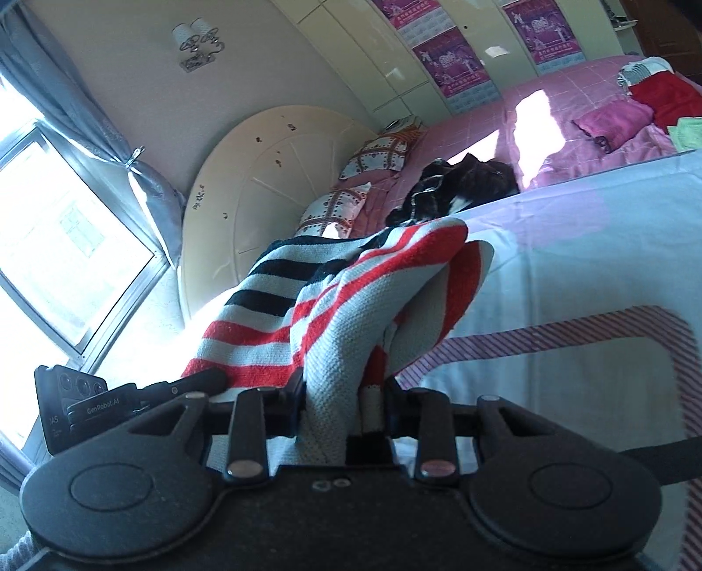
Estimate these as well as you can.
Question: distance from camera to the spot at (390, 98)? Answer in a sentence.
Answer: Its depth is about 2162 mm.

Question: How far off is the spot at (121, 276) from whoever took this picture? Tell me briefly.
Answer: Estimated at 1104 mm.

Question: What distance separates the spot at (603, 362) from the camera? Tell me briefly.
Answer: 162 mm or so.

Question: Need depth of the spot at (210, 179) from the camera. Answer in a sentence.
Answer: It's about 1261 mm away.

Question: Find the distance between the spot at (601, 265) and the camera. Tell me briefly.
Answer: Depth: 203 mm.

Question: Say which is more distant from the camera: the spot at (592, 124) or the spot at (513, 220). Tell me briefly.
Answer: Looks like the spot at (592, 124).

Question: How far does the spot at (210, 179) sit from the spot at (390, 98)? Tell me briefly.
Answer: roughly 1655 mm

